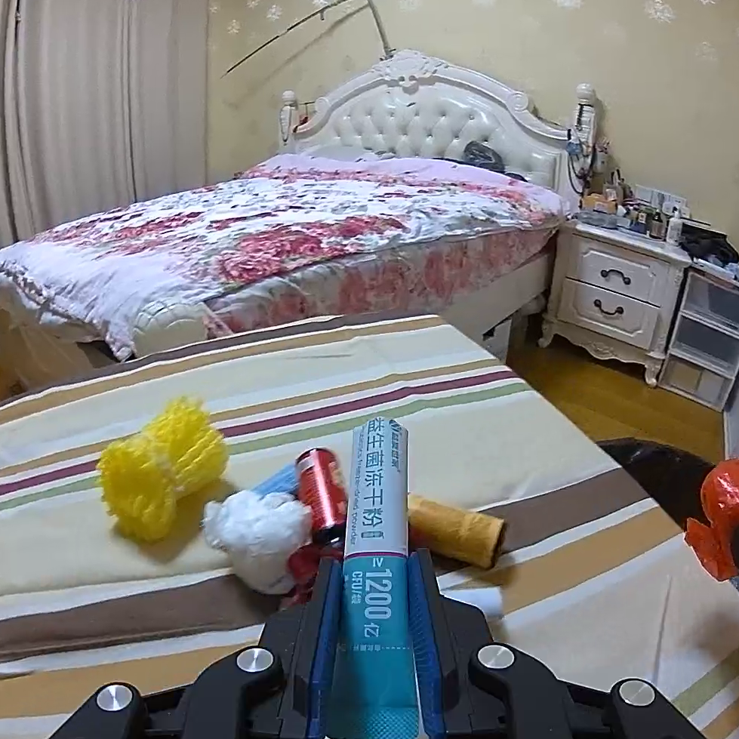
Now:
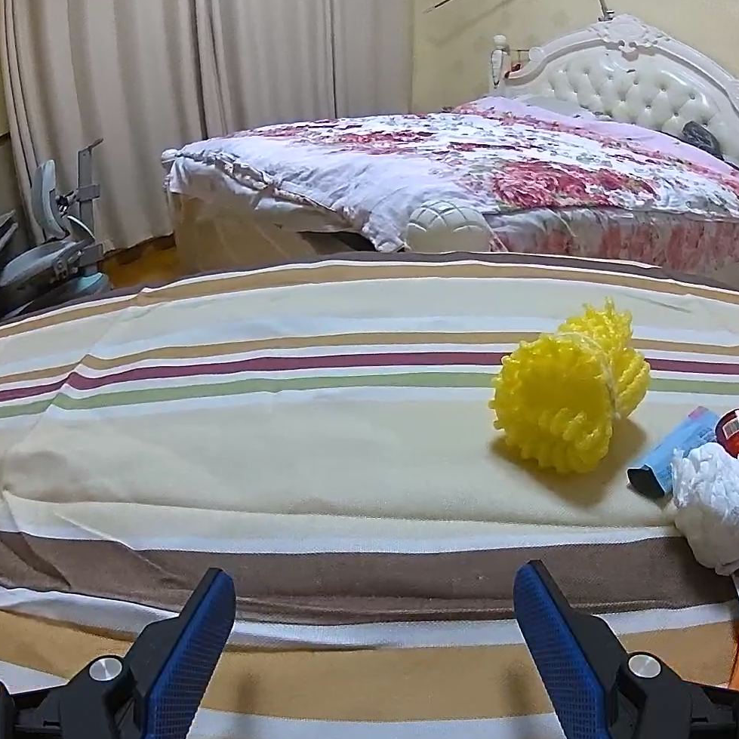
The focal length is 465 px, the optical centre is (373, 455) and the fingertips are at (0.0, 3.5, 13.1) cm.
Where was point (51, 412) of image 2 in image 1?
out of view
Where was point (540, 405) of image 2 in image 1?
[120, 494]
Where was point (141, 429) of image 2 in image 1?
out of view
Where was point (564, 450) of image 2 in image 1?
[141, 523]
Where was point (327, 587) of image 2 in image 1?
[11, 639]
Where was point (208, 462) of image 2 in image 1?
out of view
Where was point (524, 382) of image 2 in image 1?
[110, 480]
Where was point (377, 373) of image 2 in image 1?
[58, 485]
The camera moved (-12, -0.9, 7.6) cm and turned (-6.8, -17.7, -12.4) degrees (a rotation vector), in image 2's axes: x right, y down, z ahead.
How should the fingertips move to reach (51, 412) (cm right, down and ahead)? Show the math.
Same point in image 1: out of view, so can't triangulate
Estimated depth ≈ 21.9 cm
Right of the camera ≈ -18.5 cm
Down from the camera ≈ -2.5 cm
Offset = (right, down, depth) - fingertips = (-18.5, -2.5, 21.9) - (0.0, 3.5, 13.1) = (-18.5, -6.0, 8.8) cm
Would the fingertips close on that exact spot? no
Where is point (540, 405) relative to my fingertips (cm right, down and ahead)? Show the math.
Same point in image 1: (120, 494)
Lens distortion: too large to triangulate
Estimated depth ≈ 16.7 cm
Right of the camera ≈ 6.3 cm
Down from the camera ≈ -1.9 cm
Offset = (right, down, depth) - fingertips = (6.3, -1.9, 16.7) - (0.0, 3.5, 13.1) = (6.3, -5.4, 3.6) cm
Would the fingertips close on that exact spot? no
